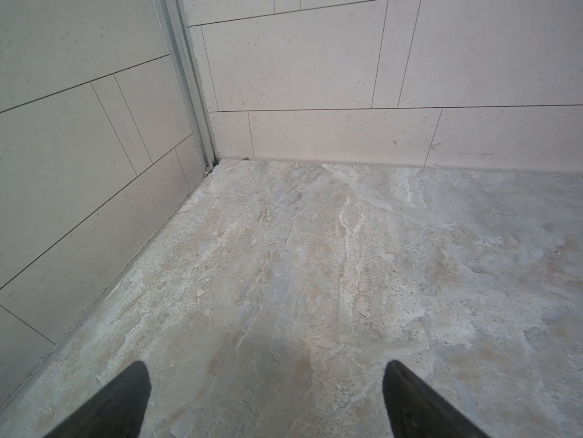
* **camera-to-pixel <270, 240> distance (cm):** 30.1
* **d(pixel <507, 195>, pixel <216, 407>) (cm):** 40.6
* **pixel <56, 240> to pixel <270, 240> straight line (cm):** 24.6
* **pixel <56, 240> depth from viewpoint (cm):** 24.8
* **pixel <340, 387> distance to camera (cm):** 18.2
